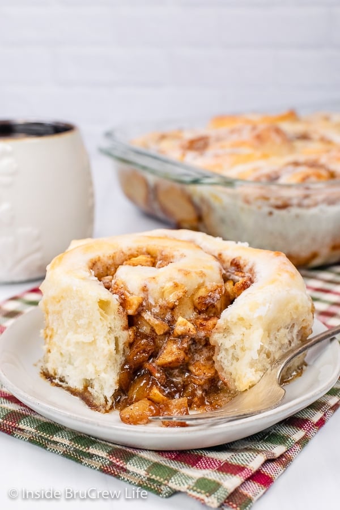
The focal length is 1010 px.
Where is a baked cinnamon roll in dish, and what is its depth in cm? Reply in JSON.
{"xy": [167, 320], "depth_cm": 40.2}
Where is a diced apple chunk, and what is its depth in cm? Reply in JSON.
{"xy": [139, 412], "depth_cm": 37.4}
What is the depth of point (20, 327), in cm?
43.4
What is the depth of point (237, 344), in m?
0.392
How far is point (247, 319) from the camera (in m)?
0.386
